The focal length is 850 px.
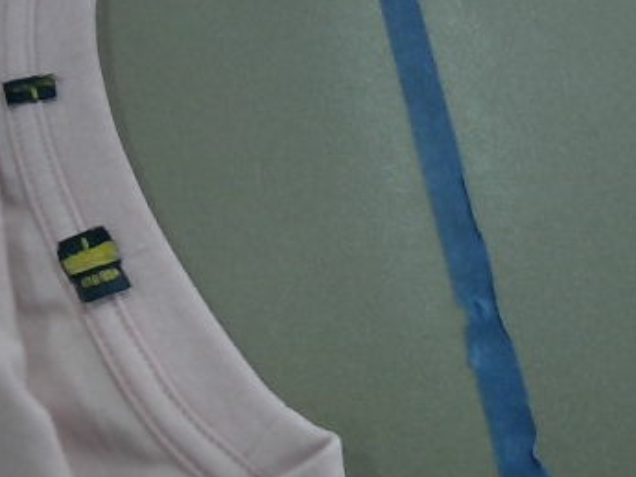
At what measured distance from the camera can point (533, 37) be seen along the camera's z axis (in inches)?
8.82

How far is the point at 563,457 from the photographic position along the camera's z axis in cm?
17.7

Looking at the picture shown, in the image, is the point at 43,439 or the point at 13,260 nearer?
the point at 43,439

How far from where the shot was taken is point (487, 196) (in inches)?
7.99

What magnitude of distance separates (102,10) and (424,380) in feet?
0.406

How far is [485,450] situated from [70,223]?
4.06 inches

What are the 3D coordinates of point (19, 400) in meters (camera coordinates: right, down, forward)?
(-0.061, 0.033, 0.169)

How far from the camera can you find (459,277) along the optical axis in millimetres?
193

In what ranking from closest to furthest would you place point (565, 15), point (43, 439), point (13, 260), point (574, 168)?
point (43, 439) → point (13, 260) → point (574, 168) → point (565, 15)

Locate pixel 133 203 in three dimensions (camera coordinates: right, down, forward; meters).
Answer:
(-0.042, -0.008, 0.194)

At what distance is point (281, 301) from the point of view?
18.8 cm

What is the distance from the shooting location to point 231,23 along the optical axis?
0.219 m

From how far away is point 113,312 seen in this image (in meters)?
0.182

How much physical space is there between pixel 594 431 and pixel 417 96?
3.48 inches

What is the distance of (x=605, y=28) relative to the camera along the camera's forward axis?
0.745 ft

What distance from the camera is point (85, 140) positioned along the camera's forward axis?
201mm

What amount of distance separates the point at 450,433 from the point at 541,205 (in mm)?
60

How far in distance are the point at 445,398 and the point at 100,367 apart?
2.87 inches

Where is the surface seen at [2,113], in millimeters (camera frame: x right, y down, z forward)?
(-77, -31, 203)

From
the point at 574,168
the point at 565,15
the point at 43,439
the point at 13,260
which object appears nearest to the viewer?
the point at 43,439

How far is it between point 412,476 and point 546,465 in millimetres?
28

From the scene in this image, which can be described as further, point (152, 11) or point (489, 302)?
point (152, 11)

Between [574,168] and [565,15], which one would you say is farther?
[565,15]
